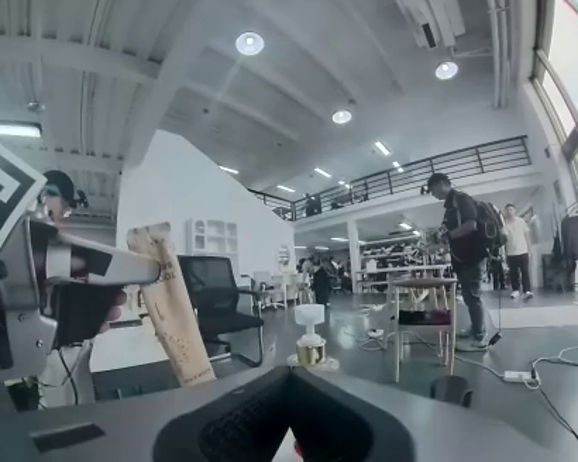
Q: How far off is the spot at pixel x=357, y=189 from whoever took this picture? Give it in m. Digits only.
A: 6.689
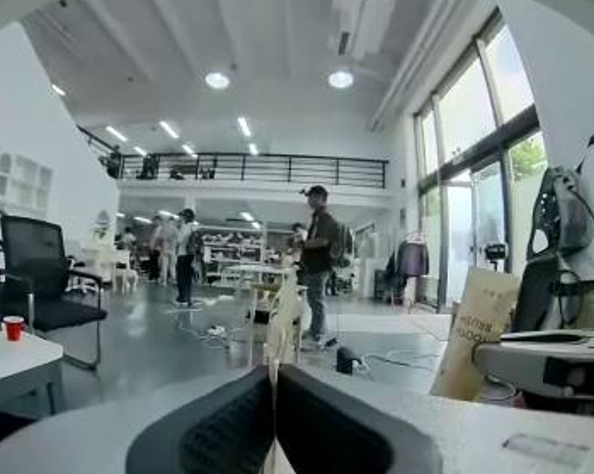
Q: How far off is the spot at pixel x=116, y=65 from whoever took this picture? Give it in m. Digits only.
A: 4.964
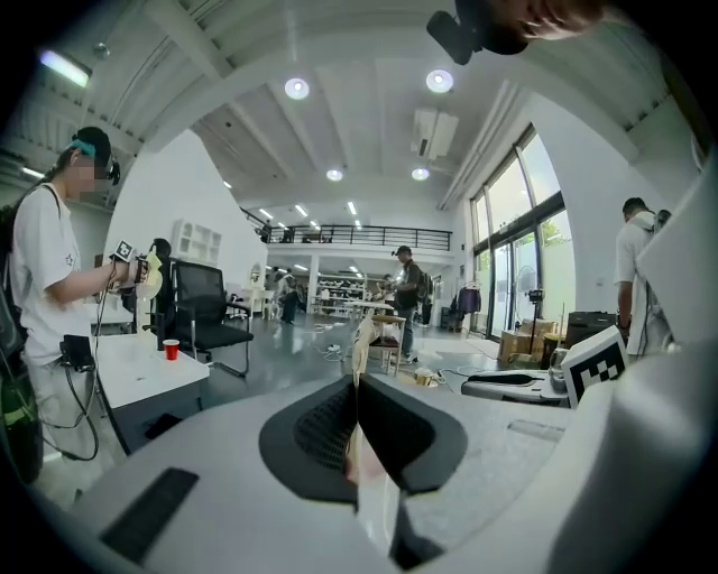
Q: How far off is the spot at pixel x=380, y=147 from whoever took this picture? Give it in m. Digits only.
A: 4.592
